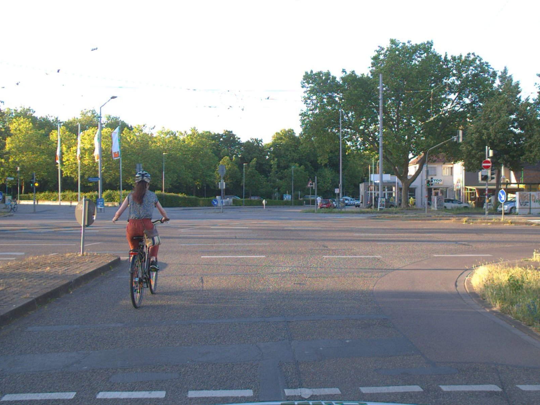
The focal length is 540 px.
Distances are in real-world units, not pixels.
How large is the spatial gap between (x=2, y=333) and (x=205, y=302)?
262 centimetres

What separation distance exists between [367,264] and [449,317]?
526cm

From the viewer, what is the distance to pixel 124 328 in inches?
248

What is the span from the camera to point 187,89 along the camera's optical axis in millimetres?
28310

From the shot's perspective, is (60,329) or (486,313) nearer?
(60,329)

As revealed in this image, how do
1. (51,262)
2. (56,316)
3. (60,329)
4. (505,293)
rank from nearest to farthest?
(60,329) < (56,316) < (505,293) < (51,262)

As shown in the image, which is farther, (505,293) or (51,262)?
(51,262)

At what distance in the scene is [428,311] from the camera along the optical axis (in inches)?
293

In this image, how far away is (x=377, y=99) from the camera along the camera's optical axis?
5855 centimetres

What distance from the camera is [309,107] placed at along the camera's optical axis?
192 feet

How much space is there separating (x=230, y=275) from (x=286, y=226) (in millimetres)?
12472

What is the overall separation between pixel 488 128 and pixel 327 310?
4447 centimetres

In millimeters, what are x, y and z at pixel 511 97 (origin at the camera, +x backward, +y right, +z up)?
(-46953, 21248, 8807)

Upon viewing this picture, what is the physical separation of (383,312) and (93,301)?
4040mm

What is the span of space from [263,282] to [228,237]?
8.98m

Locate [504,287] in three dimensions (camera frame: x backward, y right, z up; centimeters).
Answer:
(-758, 331, -115)

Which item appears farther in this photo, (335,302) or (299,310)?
(335,302)

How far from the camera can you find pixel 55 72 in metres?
21.0

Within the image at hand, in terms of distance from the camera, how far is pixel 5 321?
20.9 feet

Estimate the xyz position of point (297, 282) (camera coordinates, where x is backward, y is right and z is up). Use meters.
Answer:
(-9.61, 0.49, -1.35)

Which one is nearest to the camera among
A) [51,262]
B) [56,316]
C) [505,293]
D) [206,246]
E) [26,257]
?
[56,316]

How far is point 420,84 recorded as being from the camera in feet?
188

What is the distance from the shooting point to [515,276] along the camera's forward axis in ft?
31.2
